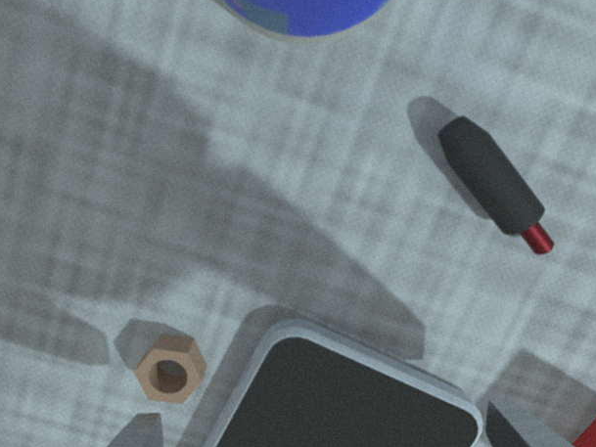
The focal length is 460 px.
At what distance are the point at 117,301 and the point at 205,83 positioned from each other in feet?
0.211

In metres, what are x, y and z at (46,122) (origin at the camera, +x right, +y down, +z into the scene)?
(-0.063, -0.025, 0.114)

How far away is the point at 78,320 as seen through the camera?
0.129 metres

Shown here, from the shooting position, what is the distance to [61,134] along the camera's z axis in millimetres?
115

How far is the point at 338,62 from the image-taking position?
4.41 inches

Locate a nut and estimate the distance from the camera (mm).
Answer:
(164, 381), 130 mm

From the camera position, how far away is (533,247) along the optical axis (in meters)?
0.118

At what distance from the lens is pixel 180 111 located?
0.114 metres

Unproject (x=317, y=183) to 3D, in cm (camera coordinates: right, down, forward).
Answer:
(0.5, -1.1, 12.0)

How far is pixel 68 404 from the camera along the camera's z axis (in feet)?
0.445

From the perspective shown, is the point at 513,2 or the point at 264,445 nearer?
the point at 513,2

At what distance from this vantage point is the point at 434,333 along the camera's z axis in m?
0.132

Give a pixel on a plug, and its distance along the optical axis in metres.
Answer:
[494,182], 0.109 metres

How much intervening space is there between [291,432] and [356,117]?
8.9cm

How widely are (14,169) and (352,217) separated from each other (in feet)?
0.291

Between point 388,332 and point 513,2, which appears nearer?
point 513,2

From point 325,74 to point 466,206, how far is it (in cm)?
5.1

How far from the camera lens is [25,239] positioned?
0.122m
